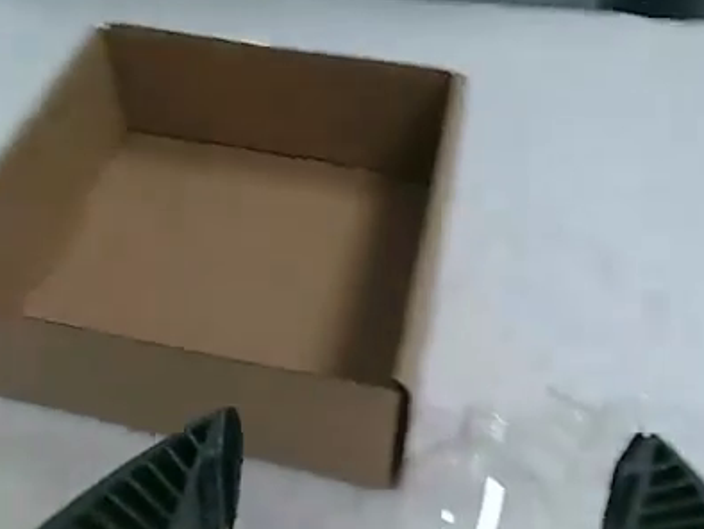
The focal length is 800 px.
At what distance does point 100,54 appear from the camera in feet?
1.119

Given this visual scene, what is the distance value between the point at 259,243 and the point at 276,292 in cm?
2.9

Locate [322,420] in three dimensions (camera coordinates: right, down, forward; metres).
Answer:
(-0.009, 0.046, 0.233)

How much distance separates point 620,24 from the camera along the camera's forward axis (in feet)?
1.576

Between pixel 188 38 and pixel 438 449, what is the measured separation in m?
0.195

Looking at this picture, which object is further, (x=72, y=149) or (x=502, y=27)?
(x=502, y=27)

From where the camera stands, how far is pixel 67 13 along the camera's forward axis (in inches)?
17.83

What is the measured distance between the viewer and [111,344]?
0.755ft

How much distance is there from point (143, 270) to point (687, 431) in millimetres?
205

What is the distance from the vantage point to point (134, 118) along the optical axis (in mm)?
370

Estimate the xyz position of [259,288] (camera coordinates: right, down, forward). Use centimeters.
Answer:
(-3.6, 0.9, 31.0)

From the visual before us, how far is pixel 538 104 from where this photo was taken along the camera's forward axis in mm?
423

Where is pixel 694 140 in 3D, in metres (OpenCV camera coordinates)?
(0.163, -0.059, 0.408)

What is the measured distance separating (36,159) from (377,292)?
5.50 inches

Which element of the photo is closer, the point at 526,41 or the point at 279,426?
the point at 279,426

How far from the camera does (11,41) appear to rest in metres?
0.428

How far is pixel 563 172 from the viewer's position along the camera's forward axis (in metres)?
0.384

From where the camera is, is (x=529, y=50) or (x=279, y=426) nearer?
(x=279, y=426)

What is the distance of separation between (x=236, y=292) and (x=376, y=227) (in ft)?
0.222

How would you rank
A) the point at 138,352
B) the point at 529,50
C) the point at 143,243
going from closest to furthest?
the point at 138,352, the point at 143,243, the point at 529,50

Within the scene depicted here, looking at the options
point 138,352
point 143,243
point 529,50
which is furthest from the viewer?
point 529,50

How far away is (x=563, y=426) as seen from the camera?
278 millimetres

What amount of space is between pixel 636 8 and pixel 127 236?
1.108ft
